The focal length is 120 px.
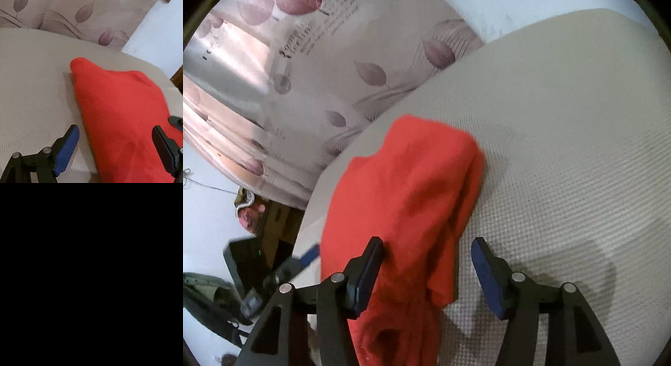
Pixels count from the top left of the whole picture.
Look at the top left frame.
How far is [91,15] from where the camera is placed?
35.0 cm

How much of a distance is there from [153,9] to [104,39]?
0.858ft

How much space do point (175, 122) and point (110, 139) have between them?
0.15 metres

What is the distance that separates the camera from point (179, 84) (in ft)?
2.88

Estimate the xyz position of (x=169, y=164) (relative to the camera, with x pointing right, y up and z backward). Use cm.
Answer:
(5.1, -5.1, -5.6)

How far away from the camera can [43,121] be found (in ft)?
0.55

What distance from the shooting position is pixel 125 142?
132 mm

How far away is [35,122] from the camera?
16.0 centimetres

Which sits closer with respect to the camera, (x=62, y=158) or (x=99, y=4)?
(x=62, y=158)

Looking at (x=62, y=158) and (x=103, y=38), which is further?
(x=103, y=38)

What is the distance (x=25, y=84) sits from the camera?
0.659 feet

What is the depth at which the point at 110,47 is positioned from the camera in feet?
1.61

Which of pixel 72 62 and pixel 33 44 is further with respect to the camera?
pixel 33 44

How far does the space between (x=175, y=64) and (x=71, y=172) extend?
34.60 inches

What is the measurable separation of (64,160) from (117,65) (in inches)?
14.20

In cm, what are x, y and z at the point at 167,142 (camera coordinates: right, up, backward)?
(5.7, -4.0, -7.1)

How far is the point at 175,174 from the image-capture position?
4.7 centimetres

